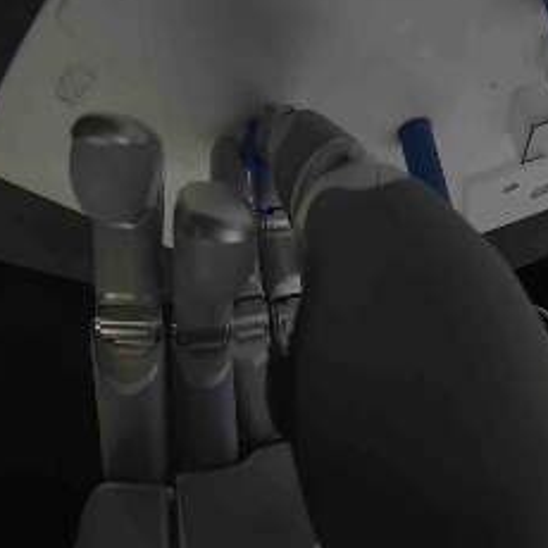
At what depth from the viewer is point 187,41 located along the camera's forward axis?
0.087 m

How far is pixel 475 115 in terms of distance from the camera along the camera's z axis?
14.4cm

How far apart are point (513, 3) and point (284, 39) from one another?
92 mm

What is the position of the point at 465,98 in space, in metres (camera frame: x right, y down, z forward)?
(0.096, -0.072, 0.133)

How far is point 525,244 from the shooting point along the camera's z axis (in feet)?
1.418

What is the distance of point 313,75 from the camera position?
10.3cm

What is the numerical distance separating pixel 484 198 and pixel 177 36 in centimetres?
25.4

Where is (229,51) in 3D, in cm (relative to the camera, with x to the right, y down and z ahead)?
(-1.6, -5.5, 9.2)

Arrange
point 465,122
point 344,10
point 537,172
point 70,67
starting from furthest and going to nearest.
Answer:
point 537,172
point 465,122
point 70,67
point 344,10

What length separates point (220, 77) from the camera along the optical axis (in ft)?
0.330

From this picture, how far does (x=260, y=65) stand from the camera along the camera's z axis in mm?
98

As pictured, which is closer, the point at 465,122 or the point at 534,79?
the point at 534,79

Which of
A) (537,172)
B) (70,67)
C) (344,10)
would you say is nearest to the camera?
(344,10)

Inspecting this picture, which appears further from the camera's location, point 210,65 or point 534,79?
point 534,79

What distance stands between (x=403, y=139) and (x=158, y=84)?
0.337 ft

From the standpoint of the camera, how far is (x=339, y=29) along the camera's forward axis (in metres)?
0.087

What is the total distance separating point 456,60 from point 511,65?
0.048m

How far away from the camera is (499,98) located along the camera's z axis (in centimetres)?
13.1

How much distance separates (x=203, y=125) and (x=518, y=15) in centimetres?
13.4

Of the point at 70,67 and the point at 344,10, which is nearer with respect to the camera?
the point at 344,10

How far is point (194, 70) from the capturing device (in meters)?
0.096

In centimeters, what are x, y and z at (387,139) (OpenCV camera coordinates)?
(5.2, -5.1, 13.8)

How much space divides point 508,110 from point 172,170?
0.190 m
